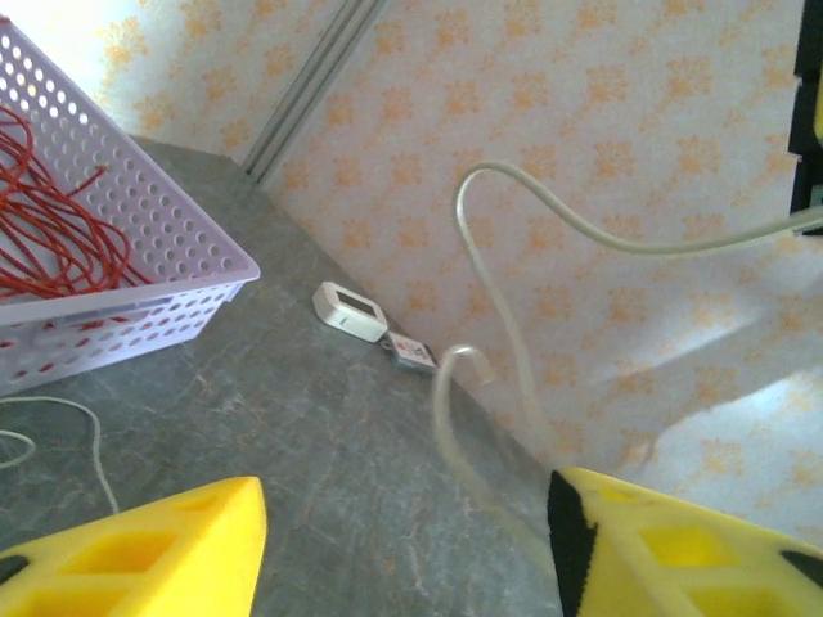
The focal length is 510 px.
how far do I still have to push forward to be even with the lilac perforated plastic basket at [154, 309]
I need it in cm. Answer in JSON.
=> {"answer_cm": 19.9}
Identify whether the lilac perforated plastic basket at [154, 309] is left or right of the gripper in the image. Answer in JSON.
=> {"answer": "left"}
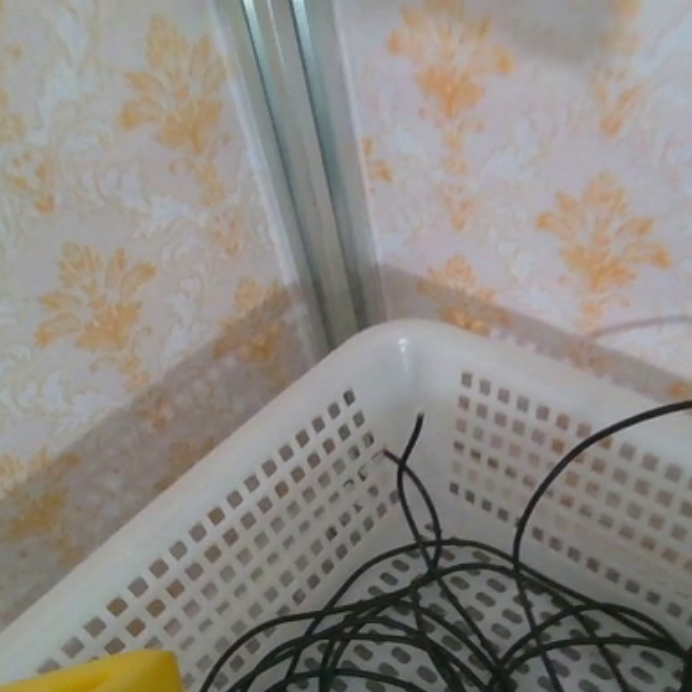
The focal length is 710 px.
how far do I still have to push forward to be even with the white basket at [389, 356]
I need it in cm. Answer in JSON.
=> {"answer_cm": 24.8}
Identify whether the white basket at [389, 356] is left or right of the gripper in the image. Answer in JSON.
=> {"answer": "left"}
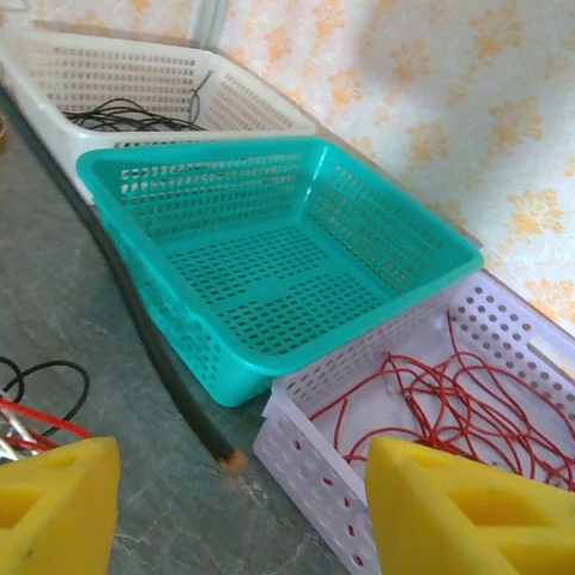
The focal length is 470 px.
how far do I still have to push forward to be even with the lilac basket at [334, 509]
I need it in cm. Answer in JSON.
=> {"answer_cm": 13.6}
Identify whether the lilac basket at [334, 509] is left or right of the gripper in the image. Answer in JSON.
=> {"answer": "right"}
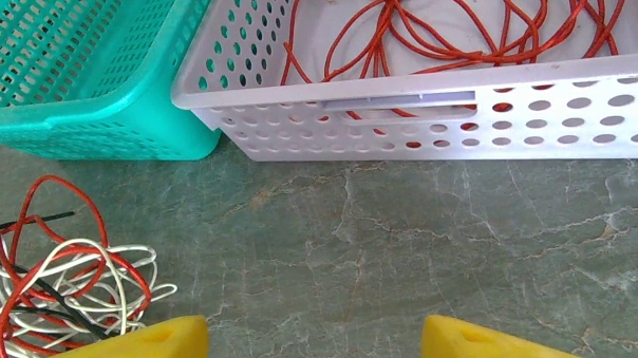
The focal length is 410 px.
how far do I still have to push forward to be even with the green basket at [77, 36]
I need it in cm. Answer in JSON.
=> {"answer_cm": 37.2}
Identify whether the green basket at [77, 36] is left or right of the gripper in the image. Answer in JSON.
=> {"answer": "left"}
